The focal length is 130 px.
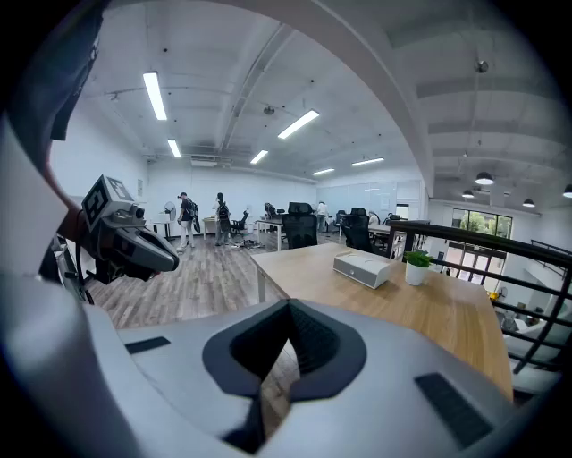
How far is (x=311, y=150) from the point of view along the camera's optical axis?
5057mm

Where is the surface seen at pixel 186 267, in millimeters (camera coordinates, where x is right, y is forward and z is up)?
(-2026, 2268, -711)

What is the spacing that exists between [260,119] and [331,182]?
4.35 metres

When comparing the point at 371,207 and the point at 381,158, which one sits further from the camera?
the point at 371,207

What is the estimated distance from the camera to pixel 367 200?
5082mm

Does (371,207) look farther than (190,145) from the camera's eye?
Yes

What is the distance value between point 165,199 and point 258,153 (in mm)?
3897

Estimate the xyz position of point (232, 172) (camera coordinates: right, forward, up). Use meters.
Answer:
(-2.361, 5.235, 2.501)

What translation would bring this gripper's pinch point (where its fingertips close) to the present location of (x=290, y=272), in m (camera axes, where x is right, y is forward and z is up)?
(0.019, 0.562, -0.156)

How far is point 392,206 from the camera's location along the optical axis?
438.4 centimetres

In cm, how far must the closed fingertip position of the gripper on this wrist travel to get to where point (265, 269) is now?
61.4

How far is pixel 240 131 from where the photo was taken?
367.1 centimetres

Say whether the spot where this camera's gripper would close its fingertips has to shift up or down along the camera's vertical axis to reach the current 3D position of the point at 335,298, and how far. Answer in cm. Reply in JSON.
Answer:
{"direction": "down", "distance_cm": 19.7}

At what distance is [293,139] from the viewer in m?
4.24

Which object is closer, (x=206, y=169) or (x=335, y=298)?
(x=335, y=298)

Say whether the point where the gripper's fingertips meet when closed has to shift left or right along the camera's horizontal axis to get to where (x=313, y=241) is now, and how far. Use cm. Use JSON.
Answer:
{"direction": "right", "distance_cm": 34.7}

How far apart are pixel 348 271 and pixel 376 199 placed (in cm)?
550.7

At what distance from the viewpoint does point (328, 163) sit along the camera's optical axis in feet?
19.36

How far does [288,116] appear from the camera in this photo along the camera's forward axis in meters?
3.15

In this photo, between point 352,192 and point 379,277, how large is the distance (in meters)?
5.94

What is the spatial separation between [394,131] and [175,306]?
6.45m

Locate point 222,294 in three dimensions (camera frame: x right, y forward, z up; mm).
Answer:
(-872, 1603, -846)

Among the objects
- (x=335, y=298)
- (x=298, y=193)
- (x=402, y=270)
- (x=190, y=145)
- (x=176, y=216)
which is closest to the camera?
(x=335, y=298)

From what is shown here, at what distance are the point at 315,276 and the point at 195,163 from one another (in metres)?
5.94

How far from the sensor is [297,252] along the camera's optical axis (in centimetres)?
98.6

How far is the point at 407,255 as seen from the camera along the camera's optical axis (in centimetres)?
53.2

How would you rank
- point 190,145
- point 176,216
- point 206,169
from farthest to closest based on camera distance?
point 206,169
point 176,216
point 190,145
